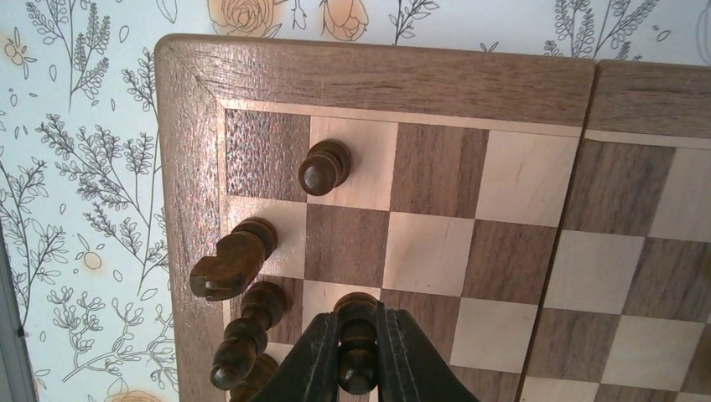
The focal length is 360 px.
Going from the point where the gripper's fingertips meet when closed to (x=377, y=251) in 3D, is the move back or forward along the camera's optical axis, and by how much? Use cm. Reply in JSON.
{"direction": "forward", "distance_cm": 3.6}

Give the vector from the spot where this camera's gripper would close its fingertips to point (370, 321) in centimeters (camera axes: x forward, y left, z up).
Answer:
(-1.1, -0.1, 0.6)

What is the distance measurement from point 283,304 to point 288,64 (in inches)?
3.43

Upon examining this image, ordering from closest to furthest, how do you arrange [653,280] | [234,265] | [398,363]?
[398,363], [234,265], [653,280]

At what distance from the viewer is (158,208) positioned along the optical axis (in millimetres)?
162

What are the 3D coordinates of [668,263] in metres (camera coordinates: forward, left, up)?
(0.123, -0.108, -0.021)

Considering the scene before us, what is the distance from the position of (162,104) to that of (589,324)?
0.173m

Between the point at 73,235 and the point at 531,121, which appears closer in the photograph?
the point at 531,121

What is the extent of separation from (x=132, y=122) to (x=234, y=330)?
101 mm

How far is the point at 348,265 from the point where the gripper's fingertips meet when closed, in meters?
0.041

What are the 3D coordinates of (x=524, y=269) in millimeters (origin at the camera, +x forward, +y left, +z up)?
(128, -60, -23)

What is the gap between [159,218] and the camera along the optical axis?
6.43 inches

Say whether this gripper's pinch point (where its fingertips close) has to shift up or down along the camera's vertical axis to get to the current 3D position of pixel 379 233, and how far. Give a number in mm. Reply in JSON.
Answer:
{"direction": "up", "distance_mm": 23}

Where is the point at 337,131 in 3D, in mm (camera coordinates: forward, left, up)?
(121, 7, 25)

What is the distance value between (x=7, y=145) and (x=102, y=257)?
0.208 feet

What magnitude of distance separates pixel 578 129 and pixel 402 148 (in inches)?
2.21

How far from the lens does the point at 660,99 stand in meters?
0.109

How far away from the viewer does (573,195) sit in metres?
0.120

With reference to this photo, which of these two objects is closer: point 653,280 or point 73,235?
point 653,280

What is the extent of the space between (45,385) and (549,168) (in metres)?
0.273

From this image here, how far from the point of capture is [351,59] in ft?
0.375

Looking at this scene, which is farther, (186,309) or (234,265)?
(186,309)

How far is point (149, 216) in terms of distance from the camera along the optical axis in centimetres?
16.4

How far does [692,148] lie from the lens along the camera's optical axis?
113 millimetres

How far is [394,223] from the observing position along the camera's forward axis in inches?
5.04

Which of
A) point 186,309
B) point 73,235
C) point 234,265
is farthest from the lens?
point 73,235

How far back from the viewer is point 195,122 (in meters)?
0.125
